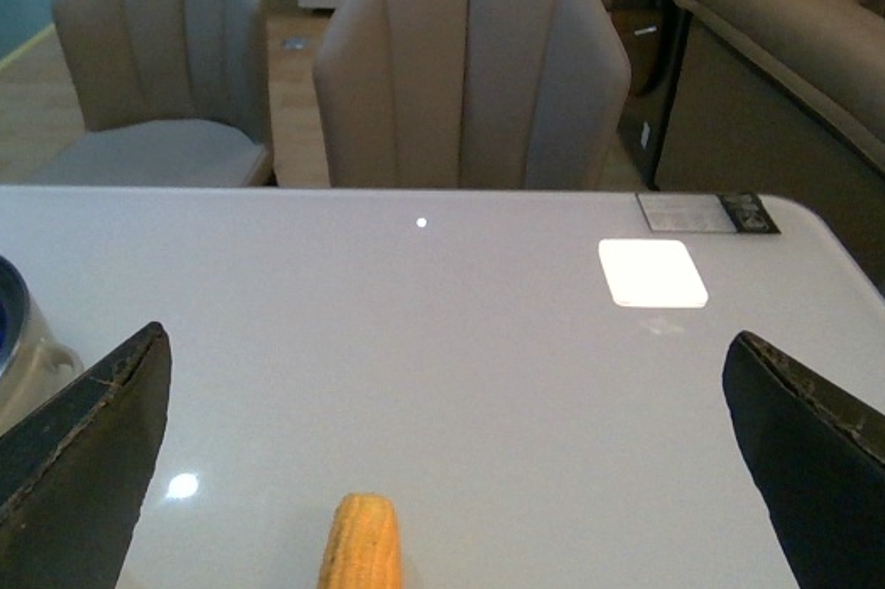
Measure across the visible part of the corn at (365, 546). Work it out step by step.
Actual span ≈ 4.1 cm
Edge pixels: (327, 546), (400, 546)
Span in the image = 400 - 327 = 73 px
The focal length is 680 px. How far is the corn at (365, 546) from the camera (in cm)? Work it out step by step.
Depth = focal length × actual span / span in the image = 680 × 4.1 / 73 = 38.2 cm
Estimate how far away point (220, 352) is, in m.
0.583
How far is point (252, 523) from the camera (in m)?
0.438
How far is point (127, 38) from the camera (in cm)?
143.3
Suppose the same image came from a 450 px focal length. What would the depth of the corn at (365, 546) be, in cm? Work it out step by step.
Depth = focal length × actual span / span in the image = 450 × 4.1 / 73 = 25.3 cm
